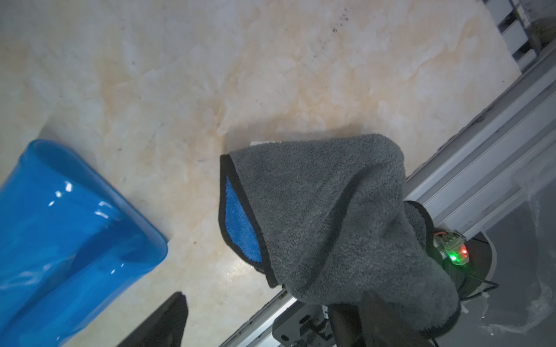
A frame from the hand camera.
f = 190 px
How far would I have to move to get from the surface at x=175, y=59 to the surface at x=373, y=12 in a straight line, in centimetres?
16 centimetres
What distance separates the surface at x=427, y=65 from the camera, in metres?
0.17 metres
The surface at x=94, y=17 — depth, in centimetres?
15 centimetres
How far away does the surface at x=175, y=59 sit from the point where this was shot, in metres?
0.16 metres
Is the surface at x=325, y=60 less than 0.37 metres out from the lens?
yes
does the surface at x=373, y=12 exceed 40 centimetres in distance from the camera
no
